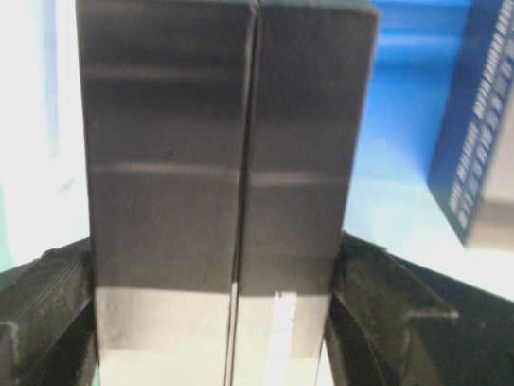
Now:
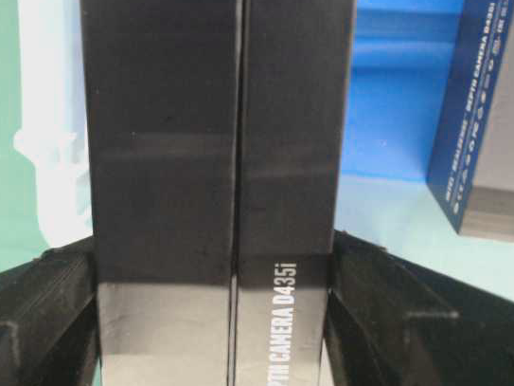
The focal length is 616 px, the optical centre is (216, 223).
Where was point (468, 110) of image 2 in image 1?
[477, 114]
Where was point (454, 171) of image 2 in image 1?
[461, 177]
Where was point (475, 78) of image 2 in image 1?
[486, 79]
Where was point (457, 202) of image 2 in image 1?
[463, 210]
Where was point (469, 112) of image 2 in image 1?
[478, 117]
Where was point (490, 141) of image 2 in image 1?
[504, 153]
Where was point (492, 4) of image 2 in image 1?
[508, 0]
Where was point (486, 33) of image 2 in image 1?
[499, 31]
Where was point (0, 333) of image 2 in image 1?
on the gripper
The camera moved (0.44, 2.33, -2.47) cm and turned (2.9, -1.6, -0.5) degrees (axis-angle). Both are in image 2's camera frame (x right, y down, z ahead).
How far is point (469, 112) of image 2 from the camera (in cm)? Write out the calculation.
Match in image 1: (478, 117)
Lens distortion: small
Without the rotation = (478, 117) rotated by (-2.9, 1.6, 0.5) degrees = (497, 150)
Parallax in y = 150 - 112 = 38 px
Pixels from centre = 150 - 223 = -73 px
Depth = (focal length * move down - pixels from centre * move ahead) / parallax = (616 * 2.33 - (-73) * (-2.47)) / 38 = (1435.28 - 180.31) / 38 = 1254.97 / 38 = 33.0 cm
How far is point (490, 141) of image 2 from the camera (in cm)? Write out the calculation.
Match in image 1: (504, 153)
Lens distortion: small
Without the rotation = (504, 153) rotated by (-2.9, 1.6, 0.5) degrees = (524, 186)
Parallax in y = 186 - 141 = 45 px
Pixels from centre = 186 - 223 = -37 px
Depth = (focal length * move down - pixels from centre * move ahead) / parallax = (616 * 2.33 - (-37) * (-2.47)) / 45 = (1435.28 - 91.39) / 45 = 1343.89 / 45 = 29.9 cm
